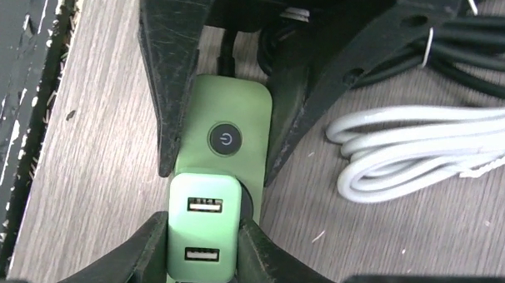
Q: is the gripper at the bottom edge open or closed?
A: it's closed around the thing it's holding.
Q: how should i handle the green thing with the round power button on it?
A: hold it steady by its sides
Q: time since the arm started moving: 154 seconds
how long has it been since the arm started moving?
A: it's been 154 seconds.
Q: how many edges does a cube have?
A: a cube has 12 edges.
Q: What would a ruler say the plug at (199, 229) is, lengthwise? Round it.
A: 4 cm
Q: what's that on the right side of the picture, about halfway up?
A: it's a bundled-up white cable.
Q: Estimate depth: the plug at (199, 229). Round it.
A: 13 cm
